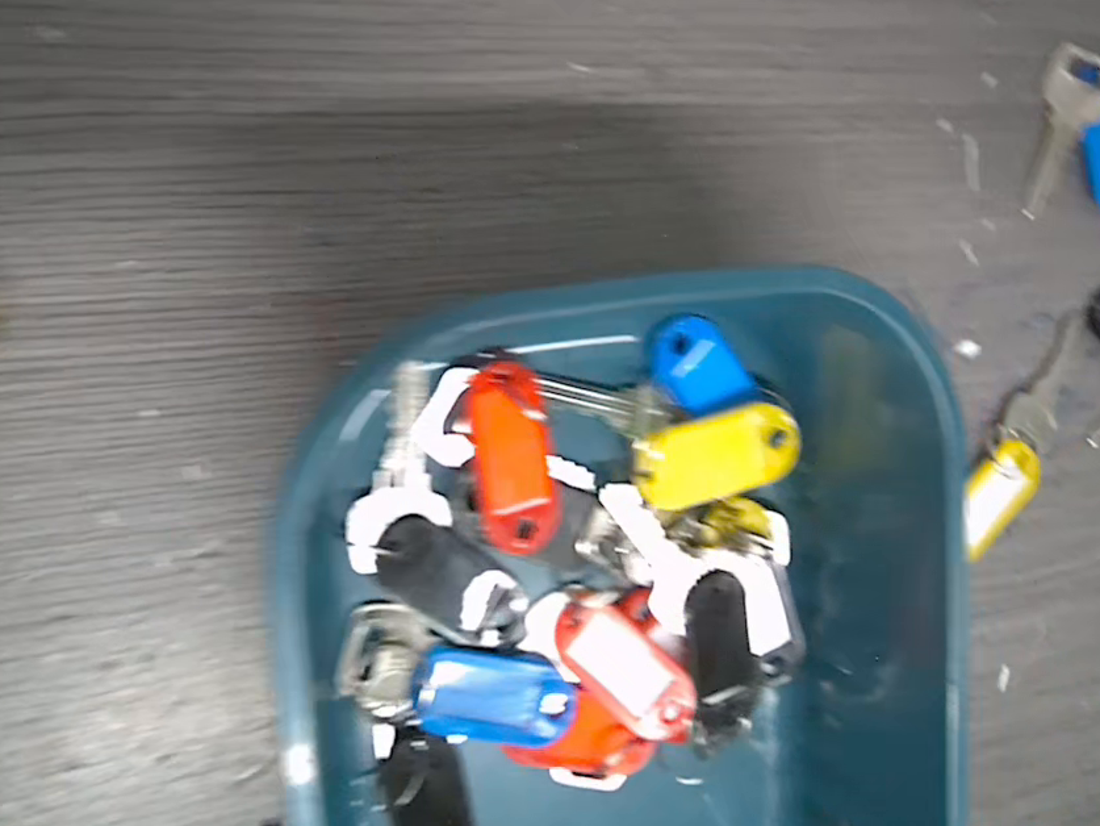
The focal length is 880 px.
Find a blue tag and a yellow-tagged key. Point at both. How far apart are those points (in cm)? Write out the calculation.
Blue tag: at (502, 699), depth ≈ 23.8 cm
Yellow-tagged key: at (712, 457), depth ≈ 24.8 cm
Difference in the image plane ≈ 8.4 cm
Depth difference = 24.8 - 23.8 = 1.0 cm
Straight-line distance = √(difference in the image plane² + depth difference²) = √(8.4² + 1.0²) = 8.5 cm
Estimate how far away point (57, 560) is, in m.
0.212
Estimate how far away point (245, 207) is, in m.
0.216
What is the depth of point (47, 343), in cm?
20.6
